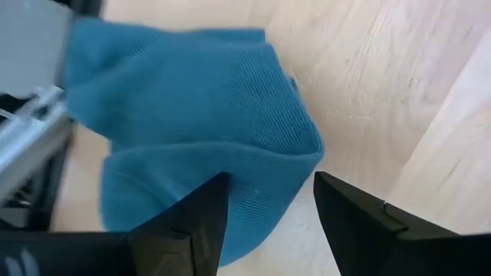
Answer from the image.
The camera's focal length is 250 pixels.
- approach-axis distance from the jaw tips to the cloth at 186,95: 17mm.
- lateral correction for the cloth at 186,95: Left.
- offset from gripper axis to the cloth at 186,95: Left by 38mm / up by 35mm.
